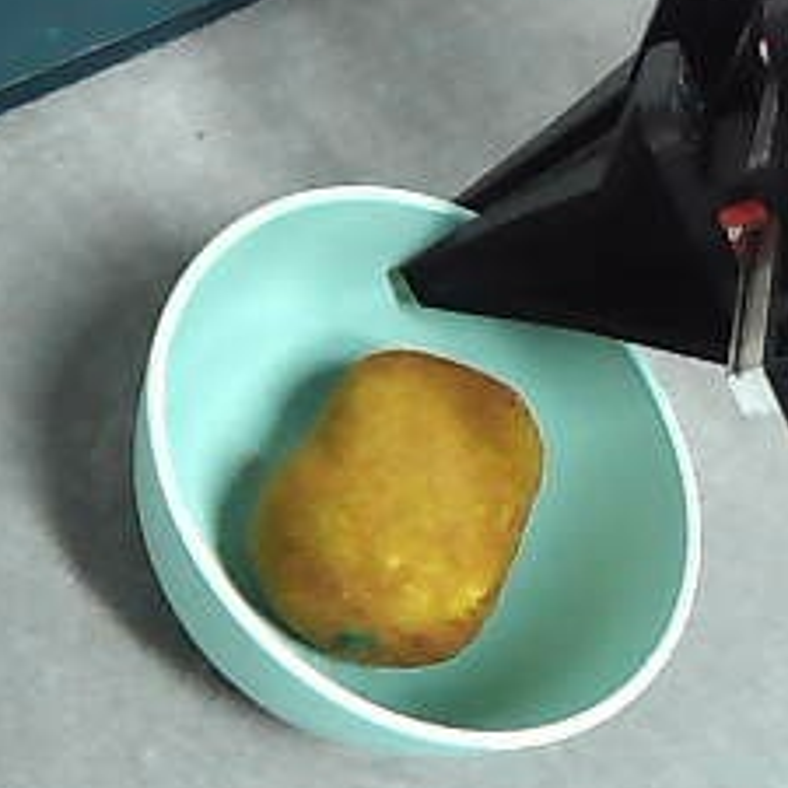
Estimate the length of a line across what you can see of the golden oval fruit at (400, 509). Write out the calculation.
Real size ≈ 5.1 cm
Edges: (284, 455), (512, 562)
Apparent size = √((512 − 284)² + (562 − 455)²) = 252 px
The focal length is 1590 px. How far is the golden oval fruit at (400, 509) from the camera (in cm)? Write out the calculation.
Depth = focal length × real size ÷ apparent size = 1590 × 5.1 ÷ 252 = 32.2 cm
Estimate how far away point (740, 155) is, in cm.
29.7
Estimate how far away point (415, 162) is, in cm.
41.1
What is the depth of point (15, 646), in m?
0.315
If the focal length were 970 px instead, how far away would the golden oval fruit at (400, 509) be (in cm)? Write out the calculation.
Depth = focal length × real size ÷ apparent size = 970 × 5.1 ÷ 252 = 19.6 cm
